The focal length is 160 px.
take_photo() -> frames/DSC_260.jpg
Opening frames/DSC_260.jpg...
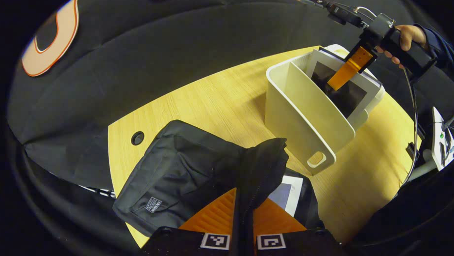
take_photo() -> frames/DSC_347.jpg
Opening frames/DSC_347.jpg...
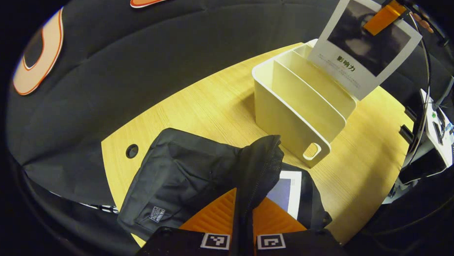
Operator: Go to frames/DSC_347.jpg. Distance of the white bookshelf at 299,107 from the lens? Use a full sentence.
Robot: The scene depth at the white bookshelf at 299,107 is 39.4 centimeters.
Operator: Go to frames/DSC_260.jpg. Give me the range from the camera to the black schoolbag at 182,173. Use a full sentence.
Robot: Measured from the camera, the black schoolbag at 182,173 is 32.3 centimeters away.
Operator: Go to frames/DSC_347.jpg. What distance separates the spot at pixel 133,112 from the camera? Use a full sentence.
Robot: Seen from the camera, the spot at pixel 133,112 lies at a depth of 53.0 centimeters.
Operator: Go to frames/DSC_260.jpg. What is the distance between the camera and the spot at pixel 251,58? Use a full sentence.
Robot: The spot at pixel 251,58 has a depth from the camera of 60.4 centimeters.
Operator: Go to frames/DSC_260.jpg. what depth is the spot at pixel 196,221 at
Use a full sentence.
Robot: The spot at pixel 196,221 is at a depth of 8.3 centimeters.
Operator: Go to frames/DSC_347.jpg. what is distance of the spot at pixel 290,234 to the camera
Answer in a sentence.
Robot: The distance between the camera and the spot at pixel 290,234 comes out to 6.1 centimeters.
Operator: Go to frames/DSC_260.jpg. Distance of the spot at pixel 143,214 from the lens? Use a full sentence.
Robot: The spot at pixel 143,214 is at a depth of 24.1 centimeters.
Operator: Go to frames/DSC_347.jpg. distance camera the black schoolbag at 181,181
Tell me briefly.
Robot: The depth of the black schoolbag at 181,181 is 31.5 centimeters.
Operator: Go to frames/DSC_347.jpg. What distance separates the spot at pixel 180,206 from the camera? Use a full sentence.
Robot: The spot at pixel 180,206 lies at roughly 27.4 centimeters from the camera.
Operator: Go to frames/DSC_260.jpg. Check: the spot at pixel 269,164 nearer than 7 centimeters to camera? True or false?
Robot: false
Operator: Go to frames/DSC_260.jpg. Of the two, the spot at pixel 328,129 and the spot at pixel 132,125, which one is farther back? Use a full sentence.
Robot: Checking the spot at pixel 328,129 against the spot at pixel 132,125, the farther from the camera turns out to be the spot at pixel 132,125.
